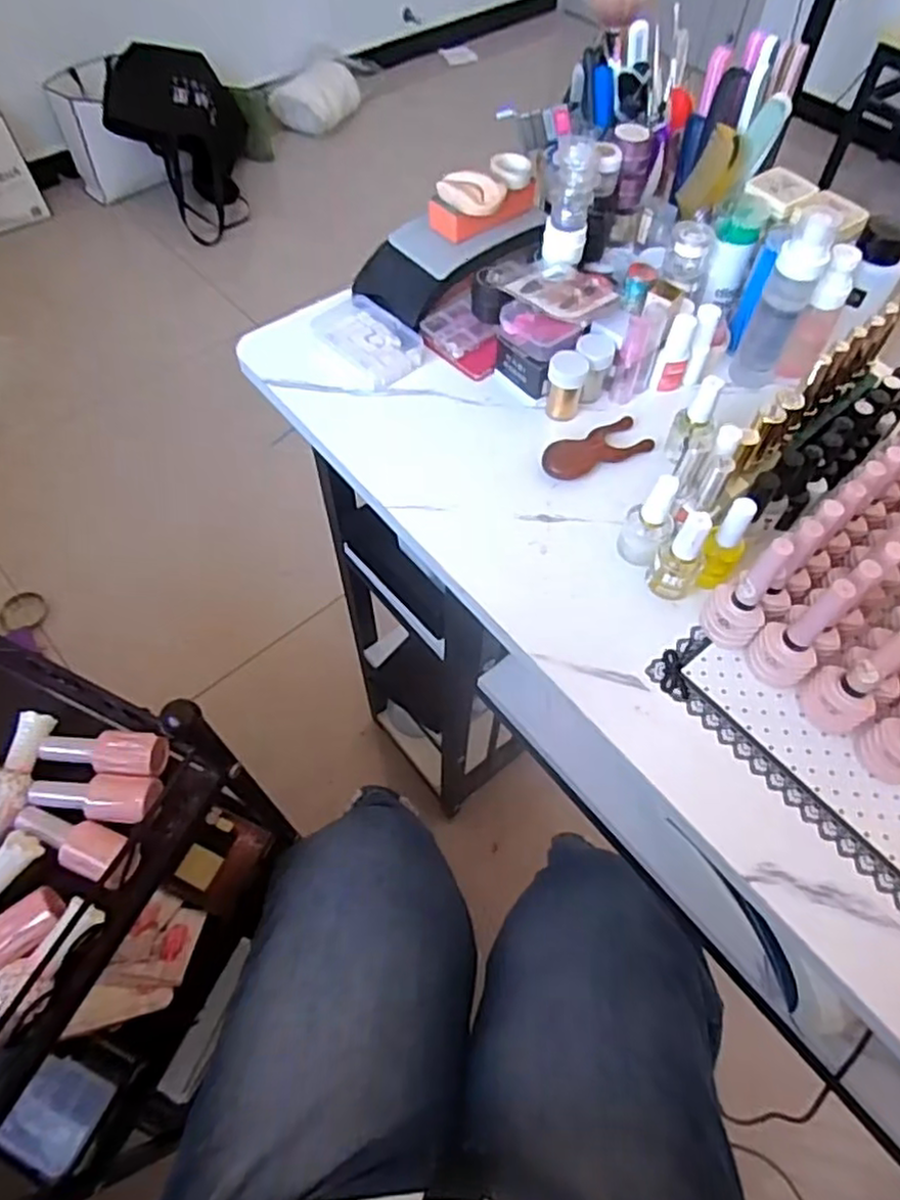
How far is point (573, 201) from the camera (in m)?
0.54
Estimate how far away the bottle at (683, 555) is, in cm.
45.6
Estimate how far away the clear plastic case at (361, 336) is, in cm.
59.3
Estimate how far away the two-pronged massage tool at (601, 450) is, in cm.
54.6
